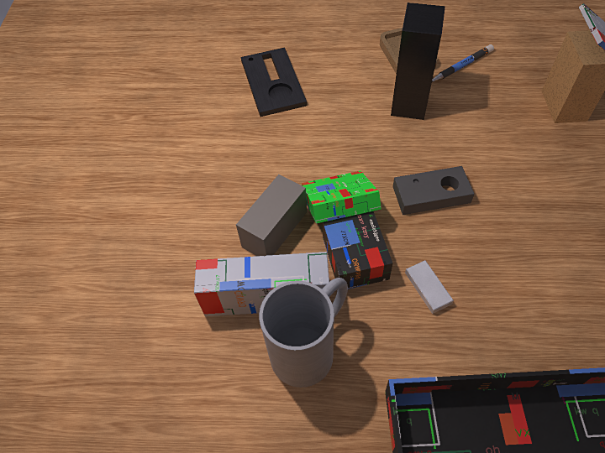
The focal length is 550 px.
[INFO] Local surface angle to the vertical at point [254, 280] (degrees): 90
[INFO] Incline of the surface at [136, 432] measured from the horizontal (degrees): 0
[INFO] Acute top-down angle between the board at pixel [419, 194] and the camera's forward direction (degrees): 83
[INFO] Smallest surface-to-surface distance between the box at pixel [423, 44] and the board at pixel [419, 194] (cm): 9.9
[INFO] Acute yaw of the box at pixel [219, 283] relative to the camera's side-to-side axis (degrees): 3
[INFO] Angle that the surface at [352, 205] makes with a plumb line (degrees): 32
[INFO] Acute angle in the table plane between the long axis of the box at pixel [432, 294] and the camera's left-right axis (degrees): 64
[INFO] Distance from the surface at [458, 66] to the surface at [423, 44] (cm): 16.4
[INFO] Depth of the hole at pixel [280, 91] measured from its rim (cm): 0.6
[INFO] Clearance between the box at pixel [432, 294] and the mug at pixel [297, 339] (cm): 8.9
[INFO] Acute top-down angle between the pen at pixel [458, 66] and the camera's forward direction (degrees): 59
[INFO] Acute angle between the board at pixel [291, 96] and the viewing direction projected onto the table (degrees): 12
